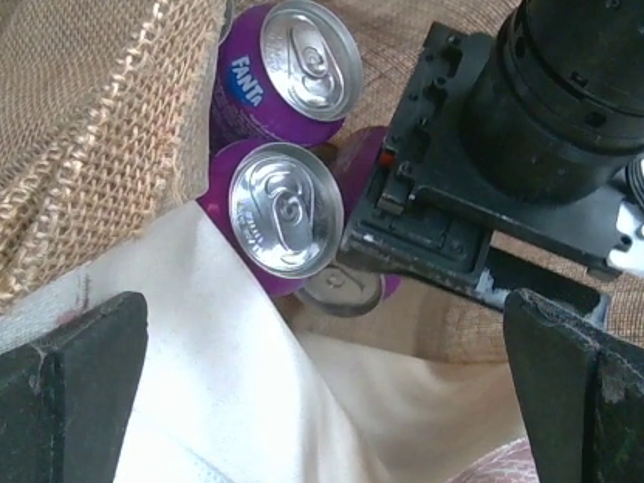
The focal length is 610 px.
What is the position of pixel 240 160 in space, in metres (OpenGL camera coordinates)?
(-0.031, 0.031, -0.231)

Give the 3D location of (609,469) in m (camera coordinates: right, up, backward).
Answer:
(0.045, -0.035, -0.093)

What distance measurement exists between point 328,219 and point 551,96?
0.107 meters

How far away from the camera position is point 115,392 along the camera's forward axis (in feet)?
0.424

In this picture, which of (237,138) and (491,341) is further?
(491,341)

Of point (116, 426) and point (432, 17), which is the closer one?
point (116, 426)

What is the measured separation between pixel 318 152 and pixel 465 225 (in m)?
0.088

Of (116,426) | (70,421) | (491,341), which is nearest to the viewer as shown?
(70,421)

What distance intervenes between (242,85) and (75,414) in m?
0.167

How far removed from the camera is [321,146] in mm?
281

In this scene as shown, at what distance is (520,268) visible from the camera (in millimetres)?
222

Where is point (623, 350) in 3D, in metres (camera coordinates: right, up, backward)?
(0.050, -0.018, -0.101)

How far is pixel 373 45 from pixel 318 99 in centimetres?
6.7

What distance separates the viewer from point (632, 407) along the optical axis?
86 mm

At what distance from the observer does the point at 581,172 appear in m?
0.183

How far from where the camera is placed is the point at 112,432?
0.417 ft

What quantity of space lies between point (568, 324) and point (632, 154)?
0.081 m

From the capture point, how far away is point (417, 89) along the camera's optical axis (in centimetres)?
22.4

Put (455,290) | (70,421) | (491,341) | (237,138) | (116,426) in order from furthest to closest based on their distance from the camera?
(491,341) → (237,138) → (455,290) → (116,426) → (70,421)

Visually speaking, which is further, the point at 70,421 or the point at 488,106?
the point at 488,106

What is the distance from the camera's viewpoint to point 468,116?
0.673 ft

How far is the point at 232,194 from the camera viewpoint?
22.4 cm

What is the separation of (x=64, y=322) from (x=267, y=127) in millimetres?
148
